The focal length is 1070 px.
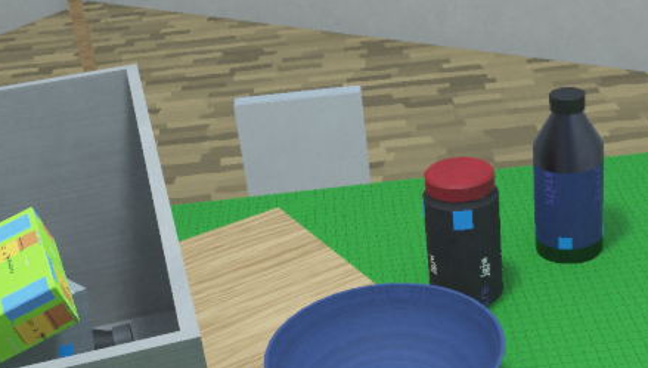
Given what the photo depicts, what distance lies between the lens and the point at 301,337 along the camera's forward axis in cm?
80.9

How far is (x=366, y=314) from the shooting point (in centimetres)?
83.4

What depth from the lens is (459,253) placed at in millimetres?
844

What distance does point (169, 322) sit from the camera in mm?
908

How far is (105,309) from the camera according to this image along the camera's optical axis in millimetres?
912

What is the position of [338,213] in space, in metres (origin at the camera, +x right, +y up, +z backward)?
(0.015, -0.029, -1.058)

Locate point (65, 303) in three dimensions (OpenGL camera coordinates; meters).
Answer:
(-0.139, -0.065, -0.593)

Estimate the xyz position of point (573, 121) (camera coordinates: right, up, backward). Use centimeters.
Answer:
(20.7, 5.2, -87.7)

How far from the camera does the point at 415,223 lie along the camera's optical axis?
102.0 centimetres

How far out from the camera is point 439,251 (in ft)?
2.798

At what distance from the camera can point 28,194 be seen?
2.811 ft

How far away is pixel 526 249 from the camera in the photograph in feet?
3.125
